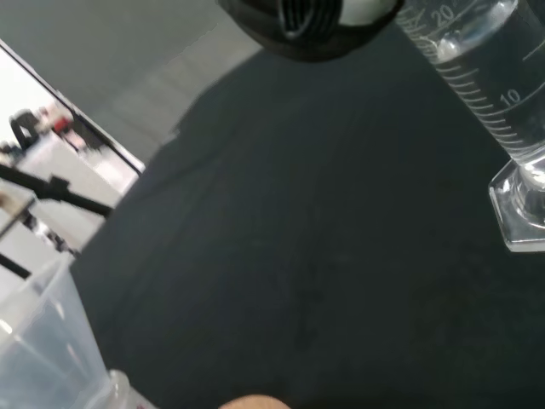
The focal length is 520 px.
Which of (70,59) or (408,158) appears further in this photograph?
(70,59)

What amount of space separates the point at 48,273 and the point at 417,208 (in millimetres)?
189

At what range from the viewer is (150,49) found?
5.772 feet

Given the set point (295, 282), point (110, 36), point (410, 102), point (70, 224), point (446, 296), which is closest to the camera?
point (446, 296)

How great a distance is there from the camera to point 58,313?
0.463 ft

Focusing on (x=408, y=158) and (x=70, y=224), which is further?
(x=70, y=224)

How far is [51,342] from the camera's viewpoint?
0.140 meters

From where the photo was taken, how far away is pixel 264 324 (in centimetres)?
29.9

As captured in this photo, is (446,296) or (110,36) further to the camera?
(110,36)

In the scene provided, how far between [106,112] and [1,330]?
2020 mm

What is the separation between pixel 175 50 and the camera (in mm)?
1730

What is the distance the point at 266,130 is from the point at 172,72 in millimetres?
1356

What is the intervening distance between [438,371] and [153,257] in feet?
1.132

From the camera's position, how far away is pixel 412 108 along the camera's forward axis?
36.6 centimetres

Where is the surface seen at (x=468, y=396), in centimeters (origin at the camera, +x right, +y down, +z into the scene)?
(6.9, 6.8, 18.6)

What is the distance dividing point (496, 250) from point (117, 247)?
463mm

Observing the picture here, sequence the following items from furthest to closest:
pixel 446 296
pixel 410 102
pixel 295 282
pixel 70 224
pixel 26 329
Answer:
pixel 70 224, pixel 410 102, pixel 295 282, pixel 446 296, pixel 26 329

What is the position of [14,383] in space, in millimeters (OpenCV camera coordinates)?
(-67, 46, 136)

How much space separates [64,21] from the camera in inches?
70.48

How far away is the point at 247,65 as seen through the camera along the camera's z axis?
0.849 meters

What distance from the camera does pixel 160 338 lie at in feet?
1.215

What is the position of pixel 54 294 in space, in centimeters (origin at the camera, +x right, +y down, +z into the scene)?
(-5.9, 2.4, 14.1)

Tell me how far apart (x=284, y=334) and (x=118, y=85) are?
1822 millimetres
